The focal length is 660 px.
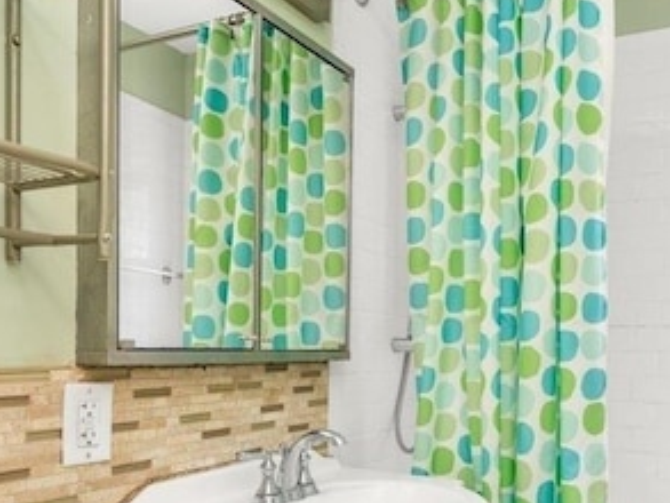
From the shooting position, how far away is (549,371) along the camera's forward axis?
57.9 inches

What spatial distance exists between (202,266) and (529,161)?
2.57 ft

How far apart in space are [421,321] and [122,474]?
2.61 ft

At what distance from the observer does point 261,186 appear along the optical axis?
1.52 m

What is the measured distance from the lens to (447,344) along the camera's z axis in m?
1.65

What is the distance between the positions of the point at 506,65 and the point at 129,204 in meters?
0.95

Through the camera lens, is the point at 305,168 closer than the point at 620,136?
Yes

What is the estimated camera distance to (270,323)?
4.94 ft

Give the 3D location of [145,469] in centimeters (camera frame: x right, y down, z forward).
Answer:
(-33, 40, 124)

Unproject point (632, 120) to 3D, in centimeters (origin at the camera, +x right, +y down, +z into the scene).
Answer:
(103, -46, 220)

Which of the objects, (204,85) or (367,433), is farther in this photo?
(367,433)

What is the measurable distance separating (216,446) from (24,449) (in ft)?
1.32

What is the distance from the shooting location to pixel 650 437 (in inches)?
80.1

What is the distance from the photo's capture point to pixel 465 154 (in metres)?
1.68

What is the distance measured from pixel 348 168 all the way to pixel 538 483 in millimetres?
924

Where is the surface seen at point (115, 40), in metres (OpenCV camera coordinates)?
(-0.33, -0.33, 1.18)

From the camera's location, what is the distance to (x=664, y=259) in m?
2.08

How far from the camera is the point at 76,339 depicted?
1171mm

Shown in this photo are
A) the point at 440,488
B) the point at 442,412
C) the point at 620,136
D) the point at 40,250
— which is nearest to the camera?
the point at 40,250

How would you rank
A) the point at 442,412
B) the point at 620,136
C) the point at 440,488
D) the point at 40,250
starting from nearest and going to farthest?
the point at 40,250, the point at 440,488, the point at 442,412, the point at 620,136

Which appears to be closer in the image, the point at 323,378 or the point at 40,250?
the point at 40,250

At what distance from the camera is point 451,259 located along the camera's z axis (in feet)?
5.47

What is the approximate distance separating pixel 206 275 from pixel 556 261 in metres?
0.77
